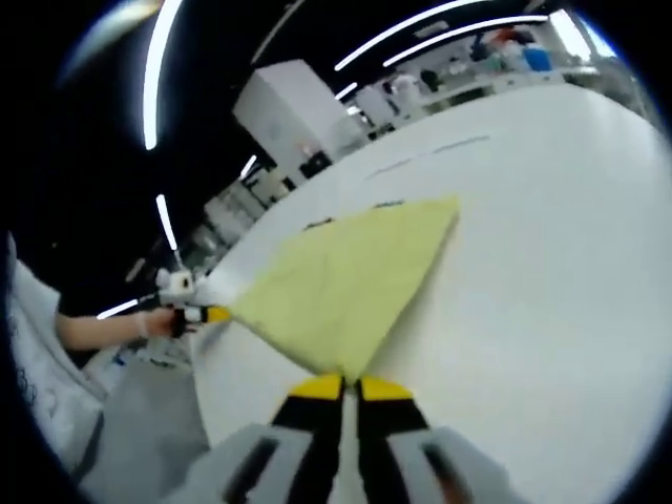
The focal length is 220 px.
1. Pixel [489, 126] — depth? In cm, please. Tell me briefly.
It's roughly 29.5 cm from the lens.
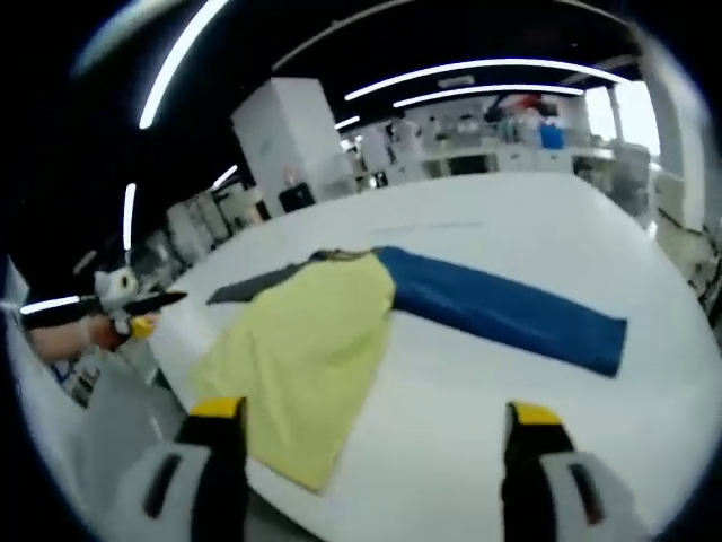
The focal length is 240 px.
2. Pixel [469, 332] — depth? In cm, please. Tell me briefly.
It's roughly 24.8 cm from the lens.
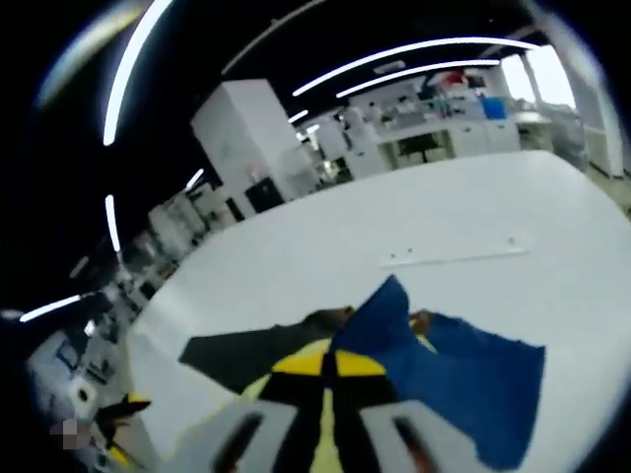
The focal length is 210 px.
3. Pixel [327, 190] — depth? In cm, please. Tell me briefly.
It's roughly 99.8 cm from the lens.
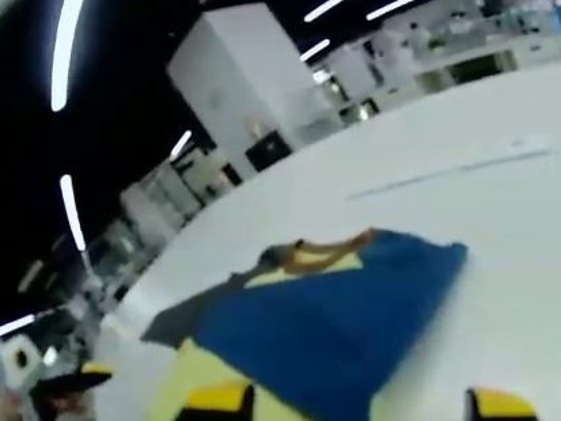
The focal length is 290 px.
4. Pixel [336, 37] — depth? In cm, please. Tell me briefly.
It's roughly 513.5 cm from the lens.
